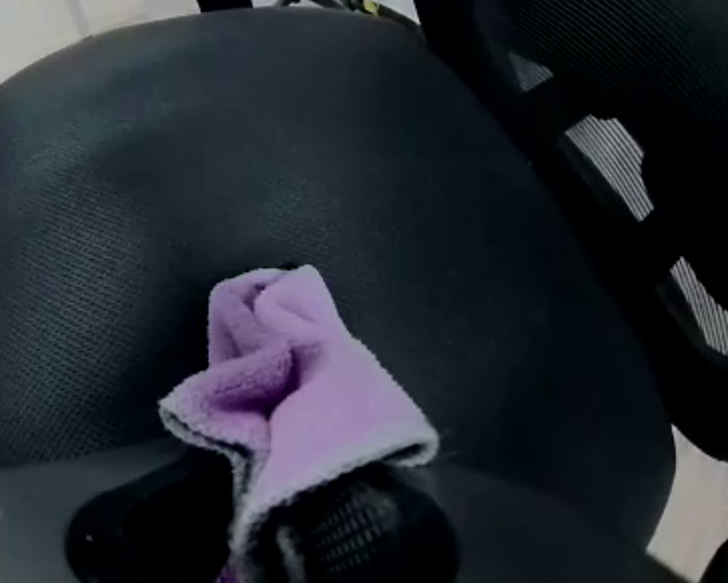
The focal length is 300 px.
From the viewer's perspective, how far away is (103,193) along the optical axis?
4.16 inches

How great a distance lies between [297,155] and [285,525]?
16.2 cm

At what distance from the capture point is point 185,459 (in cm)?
6.7

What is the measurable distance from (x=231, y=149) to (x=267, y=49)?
0.333ft

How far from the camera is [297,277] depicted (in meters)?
0.121

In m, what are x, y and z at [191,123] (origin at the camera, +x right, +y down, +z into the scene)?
(-0.089, -0.093, 0.132)

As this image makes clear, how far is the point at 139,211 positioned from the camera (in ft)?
0.363

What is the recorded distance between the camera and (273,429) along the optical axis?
0.085 metres

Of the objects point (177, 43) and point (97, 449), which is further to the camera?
point (177, 43)

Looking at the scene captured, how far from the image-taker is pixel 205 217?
0.400 ft

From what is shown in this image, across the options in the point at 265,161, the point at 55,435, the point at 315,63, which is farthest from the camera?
the point at 315,63

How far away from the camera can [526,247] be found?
19.4 centimetres

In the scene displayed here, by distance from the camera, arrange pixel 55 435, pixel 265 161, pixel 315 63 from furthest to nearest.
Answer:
pixel 315 63 → pixel 265 161 → pixel 55 435

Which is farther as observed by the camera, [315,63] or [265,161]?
[315,63]

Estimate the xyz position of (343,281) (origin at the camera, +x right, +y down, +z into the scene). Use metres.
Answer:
(-0.009, -0.004, 0.137)

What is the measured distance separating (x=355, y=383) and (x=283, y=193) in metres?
0.096

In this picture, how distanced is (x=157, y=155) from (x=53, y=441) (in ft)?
0.471

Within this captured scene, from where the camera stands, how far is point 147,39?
0.136 metres

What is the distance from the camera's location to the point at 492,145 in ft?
0.766

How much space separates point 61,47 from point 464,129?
167.4cm

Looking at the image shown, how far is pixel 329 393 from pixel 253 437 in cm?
2.6

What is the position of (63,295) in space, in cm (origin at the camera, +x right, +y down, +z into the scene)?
(-12.6, 0.3, 8.9)

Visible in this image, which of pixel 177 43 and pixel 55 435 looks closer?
pixel 55 435
